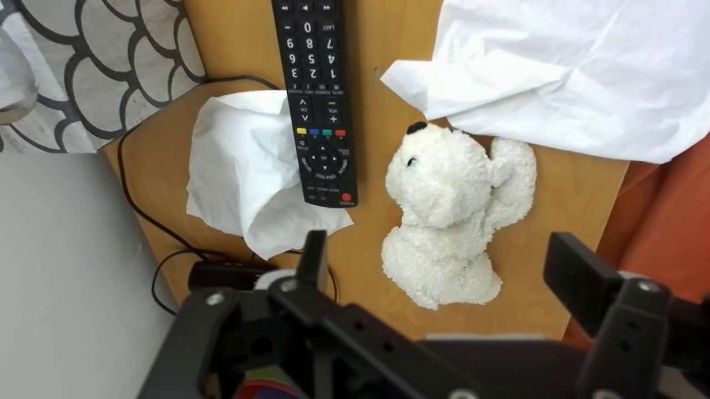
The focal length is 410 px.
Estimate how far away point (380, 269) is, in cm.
43.4
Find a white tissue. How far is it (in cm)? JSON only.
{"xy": [245, 197], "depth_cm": 31.8}
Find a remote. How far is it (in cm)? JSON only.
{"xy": [309, 18], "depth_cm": 27.4}
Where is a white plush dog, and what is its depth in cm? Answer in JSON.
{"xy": [462, 193], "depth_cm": 27.3}
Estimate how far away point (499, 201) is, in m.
0.316
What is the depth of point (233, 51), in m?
0.325
